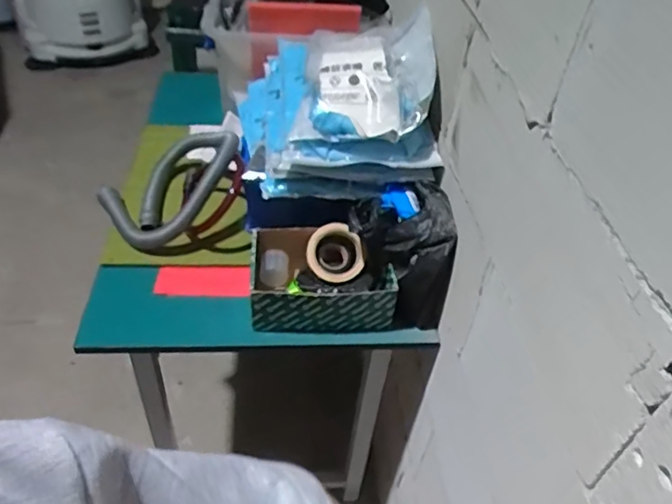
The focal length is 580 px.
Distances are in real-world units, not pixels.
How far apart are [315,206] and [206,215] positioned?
0.737 feet

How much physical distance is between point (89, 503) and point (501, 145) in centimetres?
68.0

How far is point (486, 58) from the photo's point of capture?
0.842 m

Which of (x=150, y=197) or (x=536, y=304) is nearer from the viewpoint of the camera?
(x=536, y=304)

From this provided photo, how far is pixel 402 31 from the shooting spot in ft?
4.090

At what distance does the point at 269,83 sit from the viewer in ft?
4.624

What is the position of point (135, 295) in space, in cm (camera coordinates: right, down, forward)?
(-37.6, 8.2, 107.8)

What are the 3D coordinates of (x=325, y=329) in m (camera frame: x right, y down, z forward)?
(-0.019, 0.136, 1.011)

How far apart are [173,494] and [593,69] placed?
1.717ft

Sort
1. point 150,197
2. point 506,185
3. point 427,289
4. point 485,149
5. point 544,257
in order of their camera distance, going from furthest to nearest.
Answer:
point 150,197, point 427,289, point 485,149, point 506,185, point 544,257

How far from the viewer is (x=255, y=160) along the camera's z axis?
3.863ft

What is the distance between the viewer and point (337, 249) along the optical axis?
1.092 m

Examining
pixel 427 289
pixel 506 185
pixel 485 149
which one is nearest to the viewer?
pixel 506 185

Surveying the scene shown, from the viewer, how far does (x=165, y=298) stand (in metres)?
1.048

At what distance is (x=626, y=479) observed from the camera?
478 millimetres

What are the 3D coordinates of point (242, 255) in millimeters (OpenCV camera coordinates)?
(-190, 7, 1168)

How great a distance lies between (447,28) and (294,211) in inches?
17.22

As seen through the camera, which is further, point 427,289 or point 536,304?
point 427,289

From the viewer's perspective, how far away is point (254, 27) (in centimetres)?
149.2

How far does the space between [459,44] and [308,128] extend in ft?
0.968

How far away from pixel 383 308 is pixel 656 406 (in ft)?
1.864

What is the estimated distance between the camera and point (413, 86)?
1029 millimetres

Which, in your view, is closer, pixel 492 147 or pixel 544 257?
pixel 544 257
